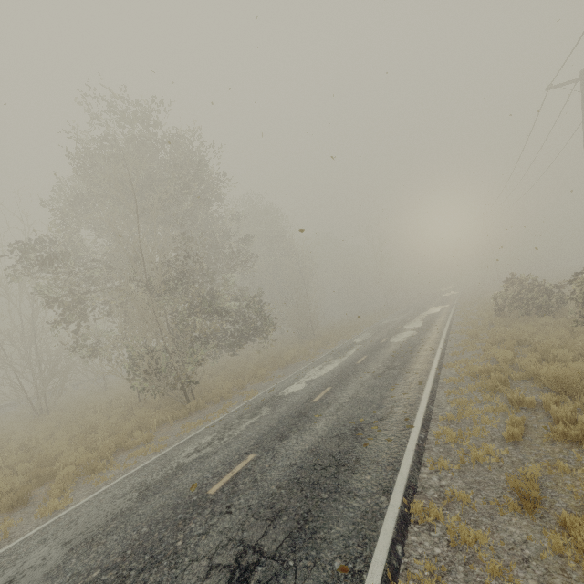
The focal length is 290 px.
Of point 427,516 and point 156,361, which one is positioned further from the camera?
point 156,361

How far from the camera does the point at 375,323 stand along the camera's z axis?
33219 mm

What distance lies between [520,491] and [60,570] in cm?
743

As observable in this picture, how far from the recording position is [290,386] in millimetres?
13305

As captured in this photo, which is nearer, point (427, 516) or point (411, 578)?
point (411, 578)

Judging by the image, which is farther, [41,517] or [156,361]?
[156,361]

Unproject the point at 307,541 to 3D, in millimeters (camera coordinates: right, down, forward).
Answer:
(226, 3743, 4379)

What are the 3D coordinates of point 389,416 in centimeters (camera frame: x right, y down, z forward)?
(268, 343, 804)

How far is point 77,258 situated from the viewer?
55.9 feet

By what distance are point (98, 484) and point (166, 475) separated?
255cm

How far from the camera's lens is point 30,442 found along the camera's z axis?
13172 mm

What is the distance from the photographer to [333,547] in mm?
4191

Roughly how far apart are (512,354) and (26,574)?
13.4 metres

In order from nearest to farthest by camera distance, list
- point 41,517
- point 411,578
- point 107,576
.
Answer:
point 411,578
point 107,576
point 41,517

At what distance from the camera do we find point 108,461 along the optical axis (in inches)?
387

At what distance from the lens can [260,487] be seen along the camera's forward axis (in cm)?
591

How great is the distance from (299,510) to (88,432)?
502 inches

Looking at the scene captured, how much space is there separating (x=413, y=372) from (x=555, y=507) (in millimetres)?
7230

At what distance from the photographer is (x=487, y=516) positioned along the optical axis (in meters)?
4.39

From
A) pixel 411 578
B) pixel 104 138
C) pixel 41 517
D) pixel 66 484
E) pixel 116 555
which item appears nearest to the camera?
pixel 411 578

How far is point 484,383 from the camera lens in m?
8.62
